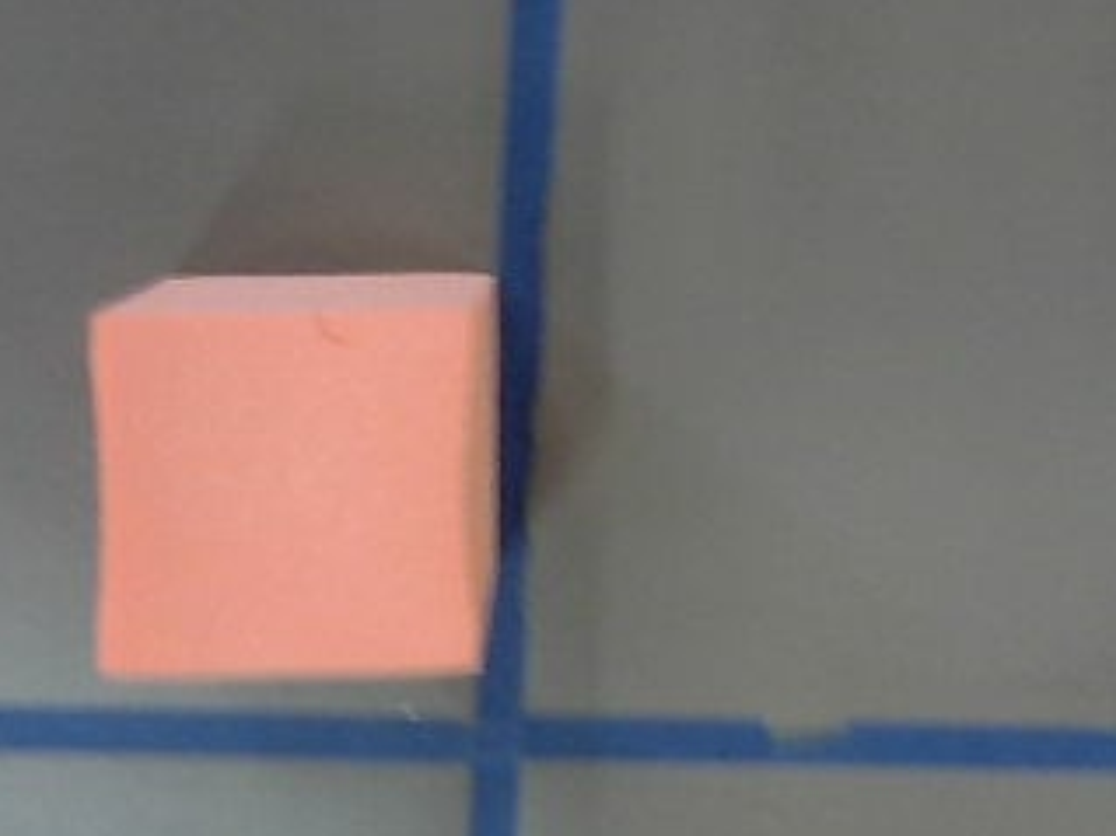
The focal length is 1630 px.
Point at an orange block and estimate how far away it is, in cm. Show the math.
Pixel: (299, 421)
Endpoints: (103, 475), (495, 475)
Apparent size = 495 - 103 = 392 px
Real size: about 6.2 cm
Distance from the camera = focal length * real size / apparent size = 1630 * 6.2 / 392 = 25.8 cm
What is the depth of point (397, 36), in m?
0.301
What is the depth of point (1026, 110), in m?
0.307
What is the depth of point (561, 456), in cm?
31.5
